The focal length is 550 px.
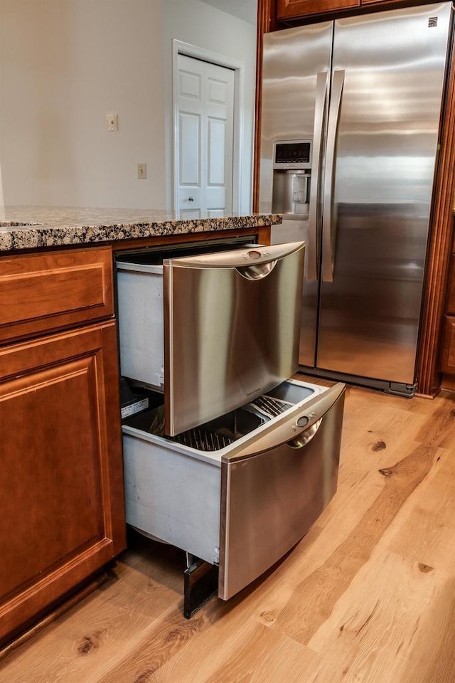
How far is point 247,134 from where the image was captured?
5020 mm

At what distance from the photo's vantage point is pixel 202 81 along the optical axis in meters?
4.46

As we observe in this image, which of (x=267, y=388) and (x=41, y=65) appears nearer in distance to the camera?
(x=267, y=388)

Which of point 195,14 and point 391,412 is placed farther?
point 195,14

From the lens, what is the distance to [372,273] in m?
2.64

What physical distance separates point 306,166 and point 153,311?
1.78m

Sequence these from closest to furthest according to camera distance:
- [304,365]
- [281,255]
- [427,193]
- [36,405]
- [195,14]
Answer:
[36,405], [281,255], [427,193], [304,365], [195,14]

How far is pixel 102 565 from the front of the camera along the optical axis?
4.32 feet

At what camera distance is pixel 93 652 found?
3.82 feet

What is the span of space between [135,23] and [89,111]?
0.68 metres

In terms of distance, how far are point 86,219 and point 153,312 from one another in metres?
0.28

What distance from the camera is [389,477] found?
6.34ft

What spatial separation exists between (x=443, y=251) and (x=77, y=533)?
202 cm

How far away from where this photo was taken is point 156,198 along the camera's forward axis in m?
3.67

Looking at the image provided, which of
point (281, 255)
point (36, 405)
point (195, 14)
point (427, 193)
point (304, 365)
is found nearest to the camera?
point (36, 405)

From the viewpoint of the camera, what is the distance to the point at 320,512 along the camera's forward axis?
1.53 m

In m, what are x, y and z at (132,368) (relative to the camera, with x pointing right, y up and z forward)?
(-0.22, -0.06, 1.31)

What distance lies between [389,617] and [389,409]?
1359 mm

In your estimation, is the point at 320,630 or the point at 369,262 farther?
the point at 369,262

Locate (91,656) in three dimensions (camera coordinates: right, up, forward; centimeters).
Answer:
(-28, -66, 115)

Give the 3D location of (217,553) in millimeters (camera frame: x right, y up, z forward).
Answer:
(-21, -462, 1202)

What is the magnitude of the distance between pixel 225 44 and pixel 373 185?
277cm

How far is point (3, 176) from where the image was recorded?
2.80 m
